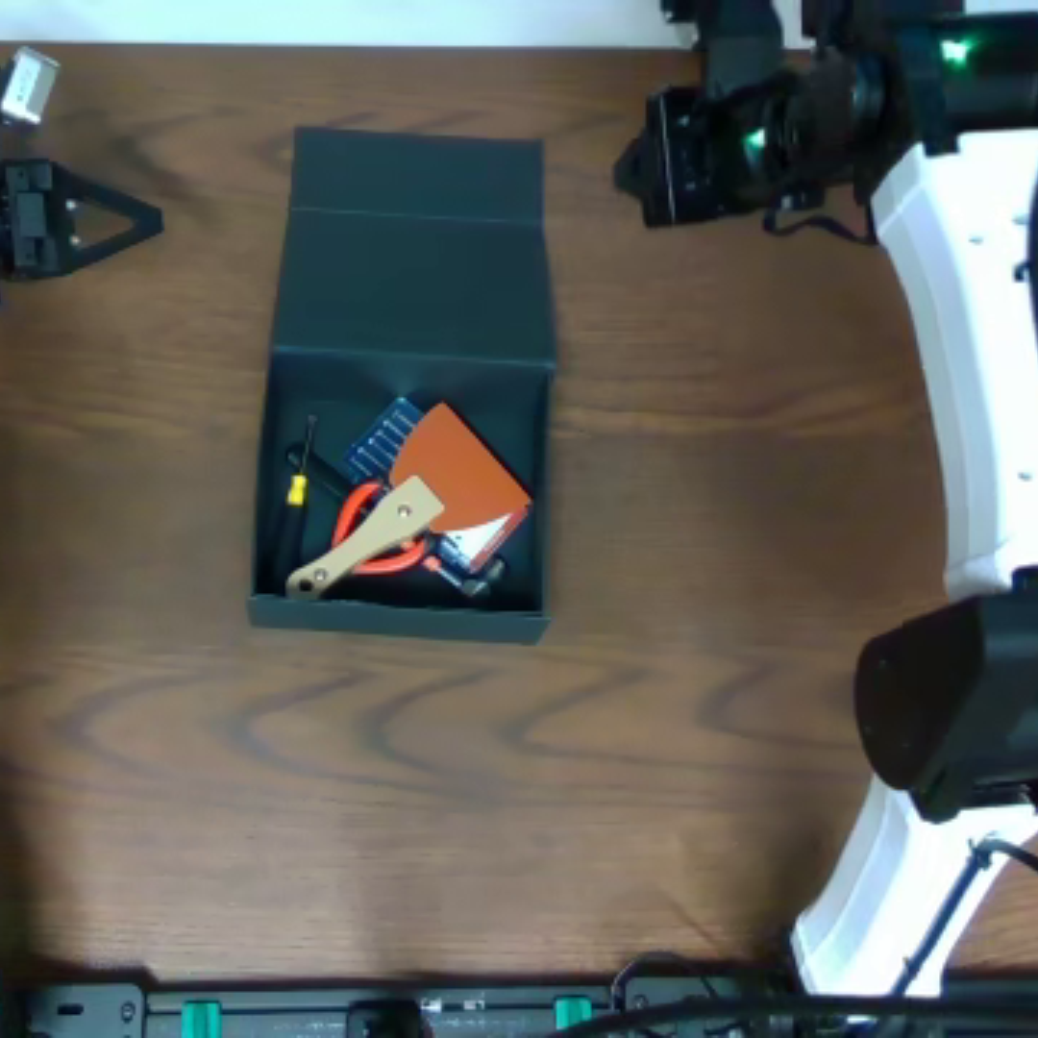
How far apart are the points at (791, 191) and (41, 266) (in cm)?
43.0
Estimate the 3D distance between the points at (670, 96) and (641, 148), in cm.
7.7
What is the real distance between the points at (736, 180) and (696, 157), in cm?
2.5
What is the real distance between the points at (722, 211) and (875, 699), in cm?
27.3
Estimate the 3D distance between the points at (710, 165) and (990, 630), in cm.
31.2
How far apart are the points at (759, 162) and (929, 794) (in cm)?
30.9
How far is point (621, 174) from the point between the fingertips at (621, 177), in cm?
0.8
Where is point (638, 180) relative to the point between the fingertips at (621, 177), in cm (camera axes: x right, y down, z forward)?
0.7, 0.6, -1.5
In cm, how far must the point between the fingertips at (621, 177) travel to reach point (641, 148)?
3.5
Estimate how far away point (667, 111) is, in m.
0.664
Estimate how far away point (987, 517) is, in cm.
48.5
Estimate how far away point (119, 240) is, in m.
0.826
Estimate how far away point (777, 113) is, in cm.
63.9
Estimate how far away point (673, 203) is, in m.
0.671
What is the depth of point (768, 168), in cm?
64.4
